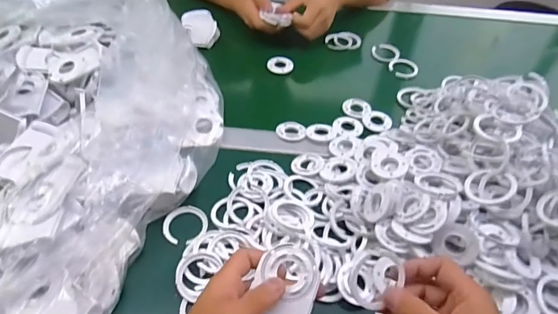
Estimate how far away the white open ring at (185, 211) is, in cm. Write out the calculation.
Opposite edges: (162, 233), (206, 215)
True span ≈ 5.7 cm
Apparent span = √((206 − 162)² + (233 − 215)²) = 48 px
Focal length ≈ 400 px
Depth = focal length × true span / apparent span = 400 × 5.7 / 48 = 47.5 cm
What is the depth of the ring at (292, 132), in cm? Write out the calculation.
Opposite edges: (275, 130), (305, 130)
True span ≈ 4.6 cm
Apparent span = 305 − 275 = 30 px
Depth = focal length × true span / apparent span = 400 × 4.6 / 30 = 61.3 cm
